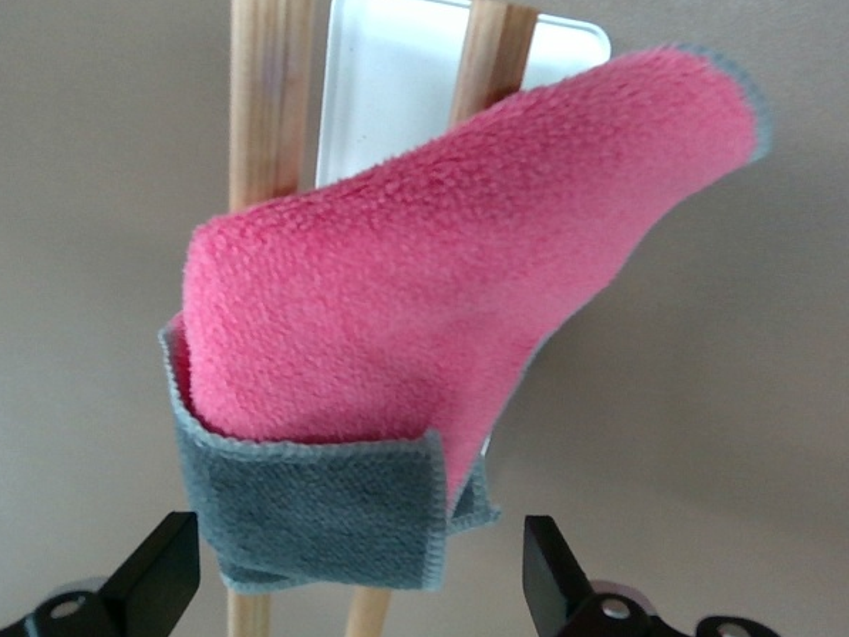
To line the hand up with the white tray at 396,39, how far left or right, and how far up or down?
Answer: 9 millimeters to the right, 167 millimeters up
Aligning with the magenta-pink cloth at 376,306. Lateral correction? Vertical correction?
Answer: 6 millimeters to the right, 68 millimeters up
How far must the end effector move forward until its tips are level with the white tray at 396,39?
Answer: roughly 67 millimeters
